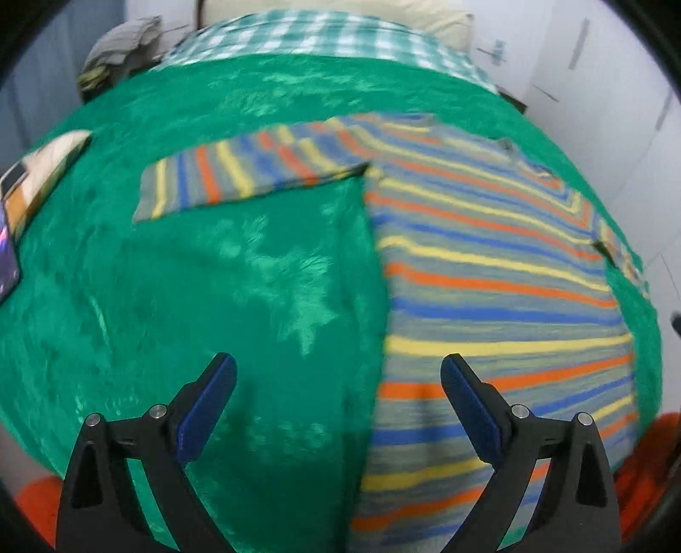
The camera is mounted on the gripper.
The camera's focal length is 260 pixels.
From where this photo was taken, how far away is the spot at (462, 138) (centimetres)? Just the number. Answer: 35
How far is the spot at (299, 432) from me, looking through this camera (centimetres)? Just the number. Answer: 13
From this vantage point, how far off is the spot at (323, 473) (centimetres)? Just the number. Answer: 12
